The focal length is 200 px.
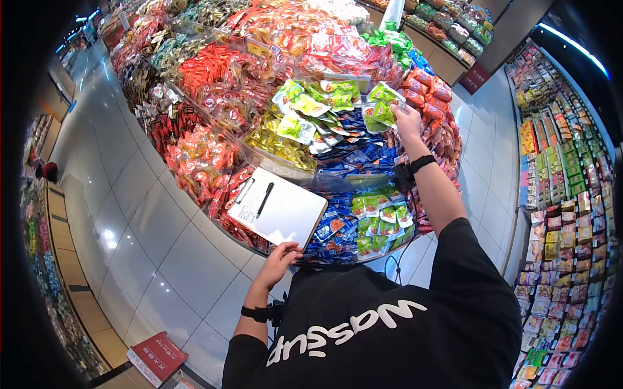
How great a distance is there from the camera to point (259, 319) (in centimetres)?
37.6

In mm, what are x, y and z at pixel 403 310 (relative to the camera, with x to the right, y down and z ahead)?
(119, 177, 246)

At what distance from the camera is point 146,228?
120.5cm

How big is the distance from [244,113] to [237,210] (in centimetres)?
34.4

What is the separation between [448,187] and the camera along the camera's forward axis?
361 millimetres

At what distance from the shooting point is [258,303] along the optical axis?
385 mm

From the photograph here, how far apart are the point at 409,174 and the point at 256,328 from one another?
51.5 centimetres

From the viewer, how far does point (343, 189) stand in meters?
0.798

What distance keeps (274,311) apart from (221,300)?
1.261 meters

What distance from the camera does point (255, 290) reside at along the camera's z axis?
0.392 metres

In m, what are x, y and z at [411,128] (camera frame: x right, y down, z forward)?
(0.217, -0.162, 0.449)

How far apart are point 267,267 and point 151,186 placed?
5.623 feet

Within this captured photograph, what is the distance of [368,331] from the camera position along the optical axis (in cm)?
22.3

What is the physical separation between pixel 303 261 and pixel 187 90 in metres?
0.853

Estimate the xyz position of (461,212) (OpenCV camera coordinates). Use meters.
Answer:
(0.286, 0.039, 0.345)

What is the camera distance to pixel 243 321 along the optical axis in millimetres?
358

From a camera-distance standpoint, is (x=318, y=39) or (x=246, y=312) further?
(x=318, y=39)

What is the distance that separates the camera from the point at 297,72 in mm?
612

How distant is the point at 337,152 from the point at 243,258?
48.03 inches
